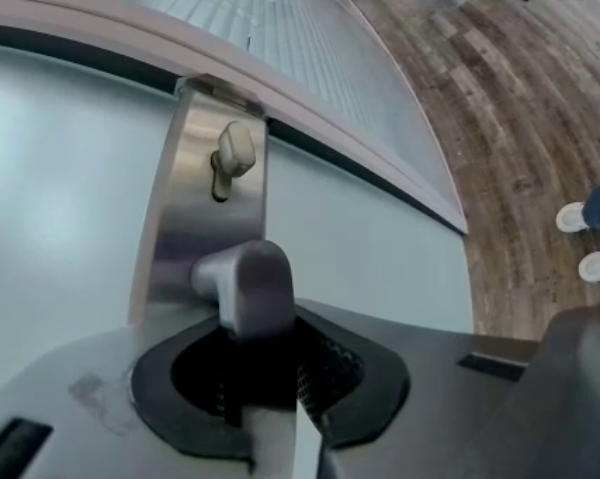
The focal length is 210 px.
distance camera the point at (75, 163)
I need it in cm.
Approximately 7.1 cm.
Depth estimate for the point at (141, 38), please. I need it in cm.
7.2 cm or so.
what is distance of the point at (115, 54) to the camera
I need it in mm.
I'd estimate 69 mm.
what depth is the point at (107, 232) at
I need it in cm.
About 8.5 cm.
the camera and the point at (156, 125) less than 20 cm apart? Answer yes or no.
Yes
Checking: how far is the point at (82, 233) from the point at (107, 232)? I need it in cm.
About 1.4 cm apart.
